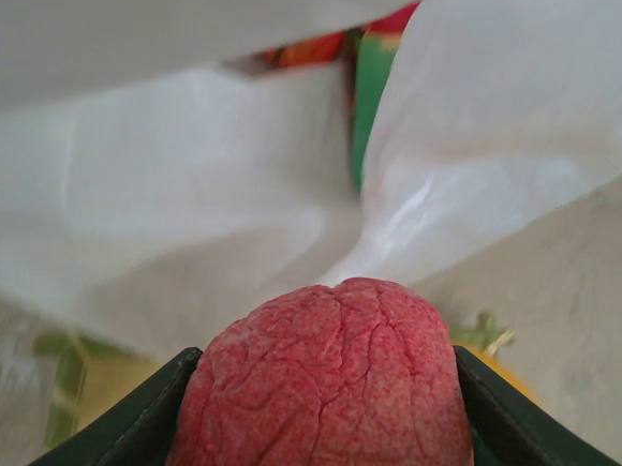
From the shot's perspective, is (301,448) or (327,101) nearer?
(301,448)

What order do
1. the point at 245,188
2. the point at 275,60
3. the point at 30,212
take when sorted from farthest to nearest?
1. the point at 275,60
2. the point at 245,188
3. the point at 30,212

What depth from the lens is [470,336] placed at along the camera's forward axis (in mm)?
221

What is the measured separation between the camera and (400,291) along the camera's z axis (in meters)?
0.094

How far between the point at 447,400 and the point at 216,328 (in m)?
0.150

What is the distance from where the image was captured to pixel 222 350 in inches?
3.23

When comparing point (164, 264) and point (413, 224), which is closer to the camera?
point (164, 264)

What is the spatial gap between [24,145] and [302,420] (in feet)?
0.713

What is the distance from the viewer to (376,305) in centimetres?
8.7

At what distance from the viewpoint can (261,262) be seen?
227mm

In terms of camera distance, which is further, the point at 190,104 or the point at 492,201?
the point at 492,201

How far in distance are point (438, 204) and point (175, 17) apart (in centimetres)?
21.3

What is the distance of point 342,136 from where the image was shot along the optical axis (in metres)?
0.276

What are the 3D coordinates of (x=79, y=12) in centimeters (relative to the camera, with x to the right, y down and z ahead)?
(-14.1, -13.5, 25.1)

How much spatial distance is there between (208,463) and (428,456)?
37 mm

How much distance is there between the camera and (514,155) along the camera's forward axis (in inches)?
12.54

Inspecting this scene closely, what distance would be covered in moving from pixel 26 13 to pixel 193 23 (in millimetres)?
94

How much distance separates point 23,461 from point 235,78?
224 mm

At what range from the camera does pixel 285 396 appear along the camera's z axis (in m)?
0.071

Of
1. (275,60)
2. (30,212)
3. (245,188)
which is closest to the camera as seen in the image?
(30,212)

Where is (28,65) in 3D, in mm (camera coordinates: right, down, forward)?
(-156, -92, 229)

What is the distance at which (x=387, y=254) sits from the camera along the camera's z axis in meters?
0.253

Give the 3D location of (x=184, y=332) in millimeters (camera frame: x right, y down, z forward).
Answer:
(-60, 48, 201)
